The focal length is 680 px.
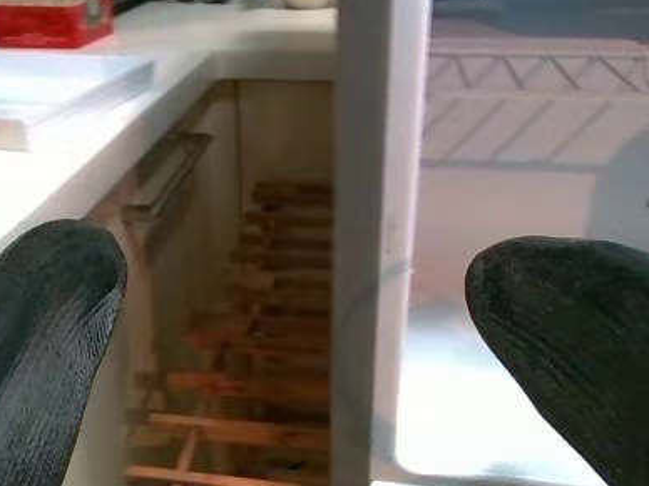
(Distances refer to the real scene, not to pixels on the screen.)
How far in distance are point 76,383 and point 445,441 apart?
1.173ft

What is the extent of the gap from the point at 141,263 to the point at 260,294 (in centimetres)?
10.6

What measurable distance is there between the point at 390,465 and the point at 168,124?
356 mm

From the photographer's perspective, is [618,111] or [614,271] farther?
[618,111]

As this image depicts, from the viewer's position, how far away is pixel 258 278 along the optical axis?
622mm

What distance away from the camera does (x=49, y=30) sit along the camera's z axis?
2.305 feet

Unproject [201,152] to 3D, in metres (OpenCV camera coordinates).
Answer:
(-0.129, -0.095, 0.708)

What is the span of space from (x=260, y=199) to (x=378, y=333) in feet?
1.55

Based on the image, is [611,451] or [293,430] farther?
[293,430]

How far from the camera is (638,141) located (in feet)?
1.54

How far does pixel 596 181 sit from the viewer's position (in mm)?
488

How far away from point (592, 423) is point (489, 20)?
0.47 m

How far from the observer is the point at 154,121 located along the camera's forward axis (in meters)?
0.56

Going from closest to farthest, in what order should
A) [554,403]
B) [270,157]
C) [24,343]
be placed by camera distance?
[24,343] → [554,403] → [270,157]

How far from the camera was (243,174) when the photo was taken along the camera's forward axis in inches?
31.80

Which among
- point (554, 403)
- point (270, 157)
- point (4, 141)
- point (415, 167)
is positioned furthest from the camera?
point (270, 157)

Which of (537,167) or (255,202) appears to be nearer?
(537,167)

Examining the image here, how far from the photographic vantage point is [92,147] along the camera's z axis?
1.497 feet

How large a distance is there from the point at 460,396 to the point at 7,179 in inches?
12.32

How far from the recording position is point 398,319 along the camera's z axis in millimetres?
335

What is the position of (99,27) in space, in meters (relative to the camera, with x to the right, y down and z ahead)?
(-0.257, -0.247, 0.751)

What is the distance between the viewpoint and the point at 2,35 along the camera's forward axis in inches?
27.63

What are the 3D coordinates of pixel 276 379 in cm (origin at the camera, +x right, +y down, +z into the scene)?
(-3.4, 9.8, 49.4)
